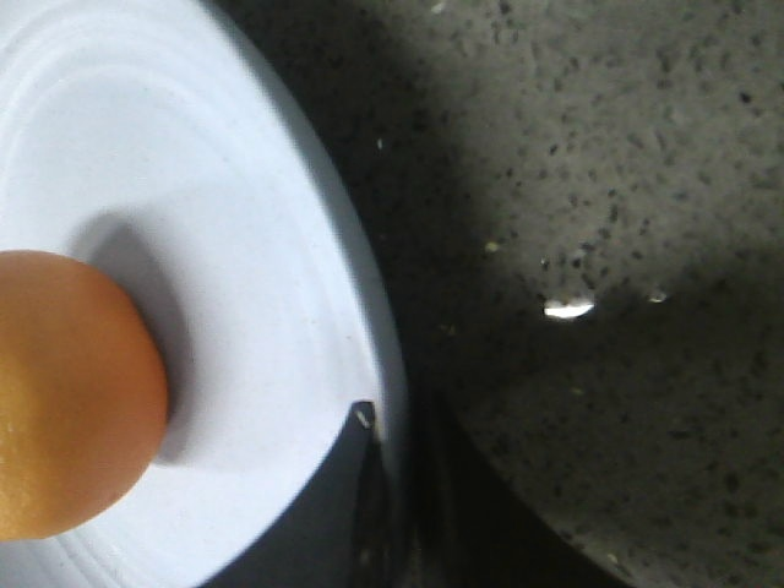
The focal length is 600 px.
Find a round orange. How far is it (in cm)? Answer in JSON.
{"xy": [82, 376], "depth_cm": 13.8}
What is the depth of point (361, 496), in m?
0.080
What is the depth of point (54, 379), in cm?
13.4
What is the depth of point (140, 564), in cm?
18.8
